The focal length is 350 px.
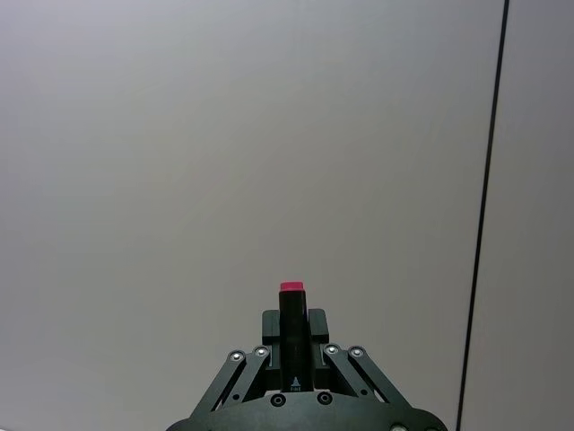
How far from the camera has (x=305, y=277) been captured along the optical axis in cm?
43.6

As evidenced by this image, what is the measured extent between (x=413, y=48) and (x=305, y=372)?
0.378 metres

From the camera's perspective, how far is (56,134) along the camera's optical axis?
0.438 meters

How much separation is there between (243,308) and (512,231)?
32.6 cm

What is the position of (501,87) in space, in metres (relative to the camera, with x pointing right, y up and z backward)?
(0.235, 0.141, -0.385)

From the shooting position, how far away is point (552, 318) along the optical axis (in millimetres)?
377

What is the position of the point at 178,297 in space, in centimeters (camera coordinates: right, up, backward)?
(-13.8, -10.3, -44.3)

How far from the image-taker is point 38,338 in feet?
1.546

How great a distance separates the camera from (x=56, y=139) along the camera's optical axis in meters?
0.439

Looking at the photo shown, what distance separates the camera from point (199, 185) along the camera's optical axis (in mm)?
424

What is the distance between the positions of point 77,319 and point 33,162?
0.210 m

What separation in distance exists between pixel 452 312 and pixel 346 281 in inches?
4.89

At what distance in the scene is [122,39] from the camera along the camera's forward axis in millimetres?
406

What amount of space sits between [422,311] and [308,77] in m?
0.301

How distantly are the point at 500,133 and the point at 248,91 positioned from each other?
0.946ft

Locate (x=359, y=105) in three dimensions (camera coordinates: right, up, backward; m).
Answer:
(0.082, 0.128, -0.410)

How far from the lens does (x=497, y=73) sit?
1.262ft

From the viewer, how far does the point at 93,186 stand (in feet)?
1.429
